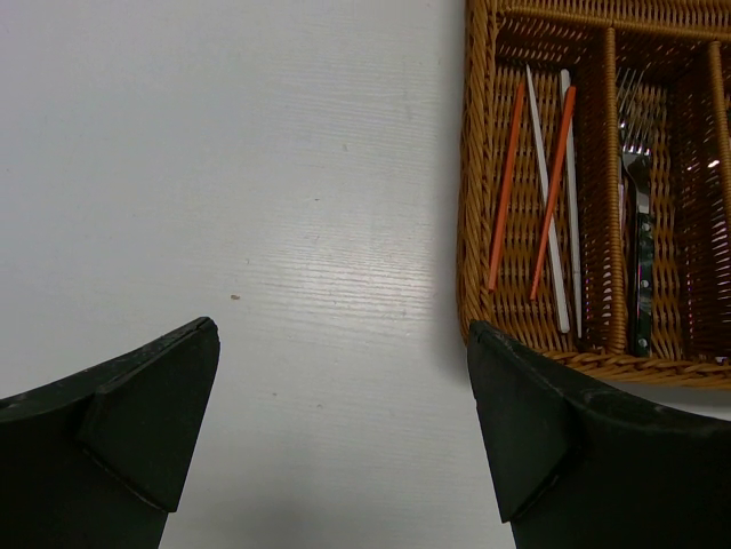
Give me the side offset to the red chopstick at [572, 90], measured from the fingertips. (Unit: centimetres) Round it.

right: 19

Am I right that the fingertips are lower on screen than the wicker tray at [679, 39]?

yes

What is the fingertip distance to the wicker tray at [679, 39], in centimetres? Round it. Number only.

39

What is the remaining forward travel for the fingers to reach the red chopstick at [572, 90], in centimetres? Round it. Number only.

28

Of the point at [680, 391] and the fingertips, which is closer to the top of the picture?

the fingertips

